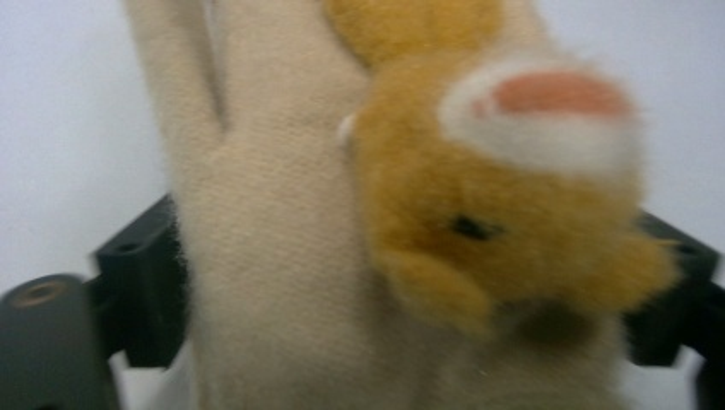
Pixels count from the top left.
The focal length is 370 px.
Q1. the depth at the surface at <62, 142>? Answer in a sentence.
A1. Along the camera's viewing axis, the surface at <62, 142> is 5.2 inches out.

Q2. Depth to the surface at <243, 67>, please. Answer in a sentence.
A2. The surface at <243, 67> appears at a camera distance of 3.0 inches.

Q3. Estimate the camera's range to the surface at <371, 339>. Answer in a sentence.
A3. The distance between the lens and the surface at <371, 339> is 2.8 inches.

